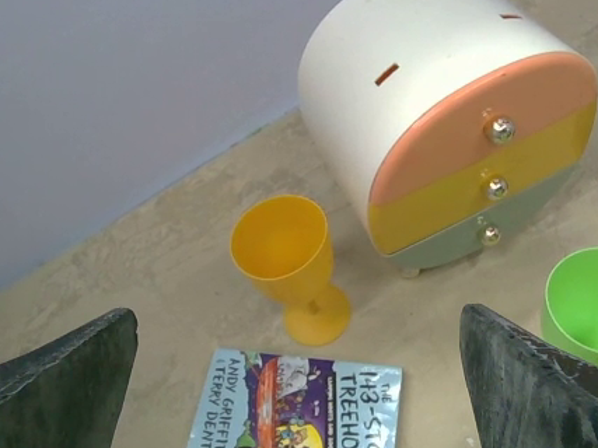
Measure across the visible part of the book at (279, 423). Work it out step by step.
Physical size ≈ 19.8 cm
Endpoints: (196, 411), (395, 440)
Size in the image = √((395 - 196)² + (440 - 411)²) = 201 px
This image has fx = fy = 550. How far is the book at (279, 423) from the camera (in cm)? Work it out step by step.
Depth = focal length · physical size / size in the image = 550 · 19.8 / 201 = 54.2 cm
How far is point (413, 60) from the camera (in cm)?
42.4
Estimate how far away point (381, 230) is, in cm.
47.6
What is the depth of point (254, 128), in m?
0.772
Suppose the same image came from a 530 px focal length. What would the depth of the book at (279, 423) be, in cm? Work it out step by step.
Depth = focal length · physical size / size in the image = 530 · 19.8 / 201 = 52.2 cm
